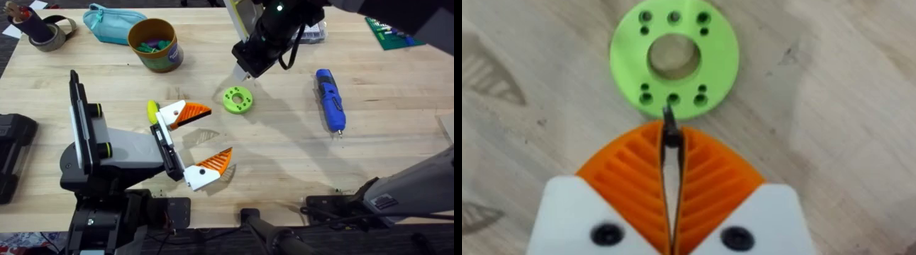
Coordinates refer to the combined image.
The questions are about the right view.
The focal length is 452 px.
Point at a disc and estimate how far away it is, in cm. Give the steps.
Location: (673, 55)
Edge pixels: (610, 56), (738, 56)
Size in pixels = 738 − 610 = 128 px
Real size ≈ 8.8 cm
Depth = focal length × real size ÷ size in pixels = 452 × 8.8 ÷ 128 = 31.1 cm
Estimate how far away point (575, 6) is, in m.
0.317
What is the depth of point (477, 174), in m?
0.367
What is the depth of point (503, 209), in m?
0.377
